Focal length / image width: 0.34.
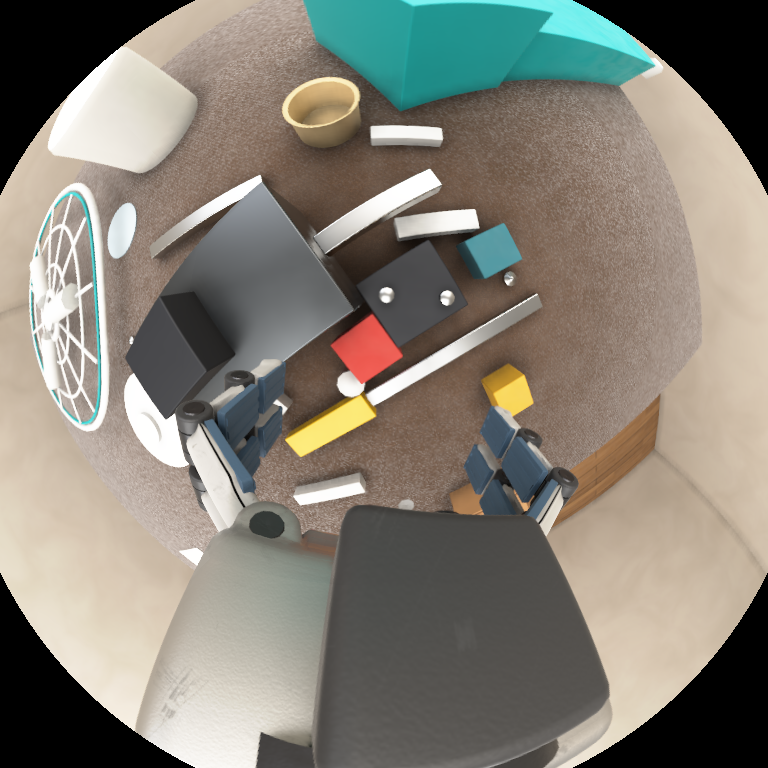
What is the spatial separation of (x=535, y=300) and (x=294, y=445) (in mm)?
404

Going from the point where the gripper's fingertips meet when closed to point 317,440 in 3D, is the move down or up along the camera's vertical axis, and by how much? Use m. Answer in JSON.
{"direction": "down", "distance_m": 0.060}

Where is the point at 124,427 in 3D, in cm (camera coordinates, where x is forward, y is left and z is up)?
(39.5, 63.5, -10.6)

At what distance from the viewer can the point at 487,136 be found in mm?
219

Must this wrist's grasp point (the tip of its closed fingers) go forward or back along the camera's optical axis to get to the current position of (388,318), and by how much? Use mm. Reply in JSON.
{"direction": "forward", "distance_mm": 126}

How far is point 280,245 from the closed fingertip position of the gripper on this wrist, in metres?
0.164

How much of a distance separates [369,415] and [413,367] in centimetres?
8.6

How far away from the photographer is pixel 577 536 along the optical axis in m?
1.434

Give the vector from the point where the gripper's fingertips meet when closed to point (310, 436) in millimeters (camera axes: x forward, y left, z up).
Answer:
(208, 106, -54)

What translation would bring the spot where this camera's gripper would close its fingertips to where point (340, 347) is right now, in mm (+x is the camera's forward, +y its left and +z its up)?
(137, 49, 63)

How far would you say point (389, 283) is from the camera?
0.852 feet

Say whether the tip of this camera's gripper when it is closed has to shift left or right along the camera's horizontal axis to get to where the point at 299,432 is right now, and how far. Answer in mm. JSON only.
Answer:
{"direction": "left", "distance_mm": 121}

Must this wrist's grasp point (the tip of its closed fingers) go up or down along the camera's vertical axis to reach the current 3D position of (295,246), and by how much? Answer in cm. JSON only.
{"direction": "up", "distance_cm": 13.4}

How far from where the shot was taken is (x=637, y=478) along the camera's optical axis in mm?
1378

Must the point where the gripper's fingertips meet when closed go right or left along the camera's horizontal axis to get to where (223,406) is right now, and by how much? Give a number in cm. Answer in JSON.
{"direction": "left", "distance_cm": 5.8}

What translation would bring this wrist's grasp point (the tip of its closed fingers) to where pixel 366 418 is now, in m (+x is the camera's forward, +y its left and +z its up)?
(0.196, 0.023, -0.025)

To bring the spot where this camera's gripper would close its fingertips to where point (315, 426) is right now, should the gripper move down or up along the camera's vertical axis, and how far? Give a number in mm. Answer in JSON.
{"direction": "down", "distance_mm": 38}

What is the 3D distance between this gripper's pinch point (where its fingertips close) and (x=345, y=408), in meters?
0.198

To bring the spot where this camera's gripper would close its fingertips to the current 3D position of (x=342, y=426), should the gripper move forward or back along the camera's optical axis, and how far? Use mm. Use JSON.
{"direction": "forward", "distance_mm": 201}
